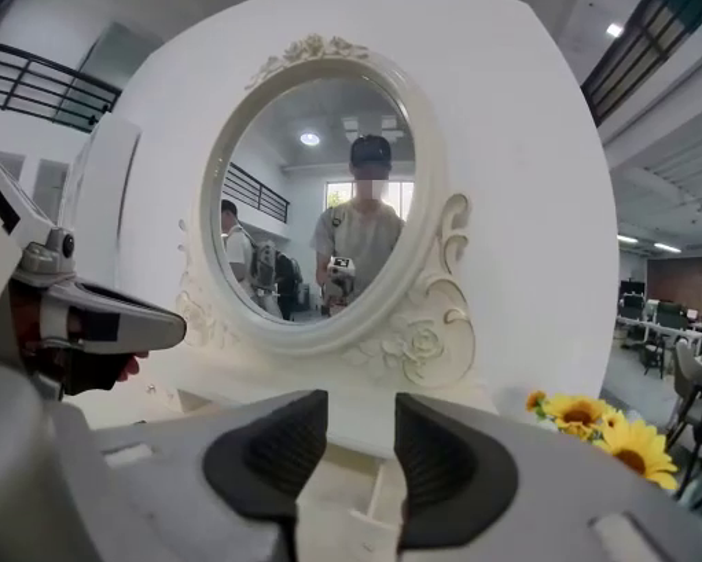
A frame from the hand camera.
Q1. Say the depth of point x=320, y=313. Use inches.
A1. 14.5

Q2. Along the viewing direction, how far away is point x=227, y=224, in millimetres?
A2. 434

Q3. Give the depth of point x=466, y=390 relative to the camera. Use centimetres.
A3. 27.9

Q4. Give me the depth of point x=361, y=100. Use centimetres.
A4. 35.4

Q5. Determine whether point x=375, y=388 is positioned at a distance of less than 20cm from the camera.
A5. no

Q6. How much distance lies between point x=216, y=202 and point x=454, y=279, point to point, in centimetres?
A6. 53.1

